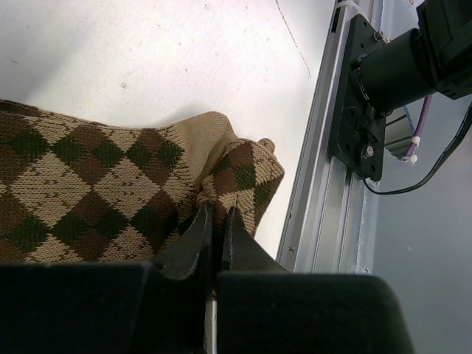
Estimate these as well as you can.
In the camera image, which way should you move to go from the metal rail at (324,184) toward the sock at (89,176), right or left?
=> left
To put the metal rail at (324,184) dead centre, is aiming the camera a bit more to the left the correct fix?
=> no
